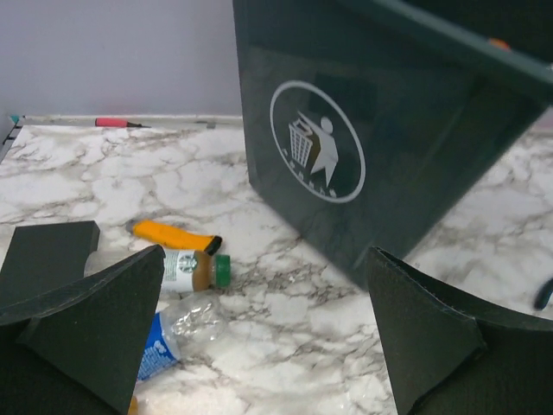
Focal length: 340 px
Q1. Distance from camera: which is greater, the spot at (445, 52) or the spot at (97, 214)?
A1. the spot at (97, 214)

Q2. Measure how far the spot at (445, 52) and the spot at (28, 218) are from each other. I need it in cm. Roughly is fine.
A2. 55 cm

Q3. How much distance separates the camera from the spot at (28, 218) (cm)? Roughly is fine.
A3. 49 cm

